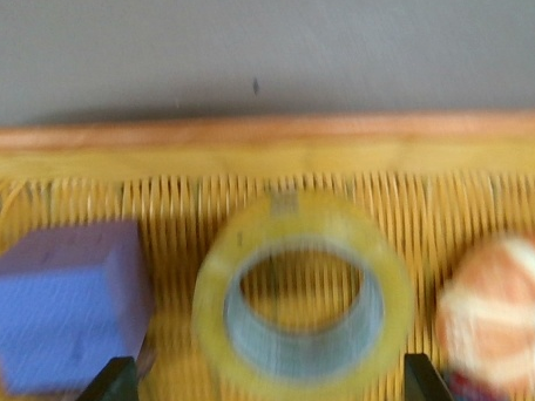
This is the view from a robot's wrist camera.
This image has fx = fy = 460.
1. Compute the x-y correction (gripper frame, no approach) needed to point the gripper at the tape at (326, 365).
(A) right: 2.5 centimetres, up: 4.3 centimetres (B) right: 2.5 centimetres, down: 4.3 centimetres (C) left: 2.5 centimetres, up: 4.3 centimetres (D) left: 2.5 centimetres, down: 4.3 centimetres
(B) right: 2.5 centimetres, down: 4.3 centimetres
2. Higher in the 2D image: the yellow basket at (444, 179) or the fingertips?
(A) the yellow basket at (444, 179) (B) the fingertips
(A) the yellow basket at (444, 179)
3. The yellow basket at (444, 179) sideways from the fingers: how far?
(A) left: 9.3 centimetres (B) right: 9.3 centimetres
(B) right: 9.3 centimetres
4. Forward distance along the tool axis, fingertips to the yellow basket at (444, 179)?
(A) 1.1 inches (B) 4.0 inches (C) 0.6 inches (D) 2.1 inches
(B) 4.0 inches
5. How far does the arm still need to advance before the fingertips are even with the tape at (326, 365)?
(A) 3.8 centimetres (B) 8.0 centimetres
(B) 8.0 centimetres
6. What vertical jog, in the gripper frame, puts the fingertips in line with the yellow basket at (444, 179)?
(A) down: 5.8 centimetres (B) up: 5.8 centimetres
(B) up: 5.8 centimetres
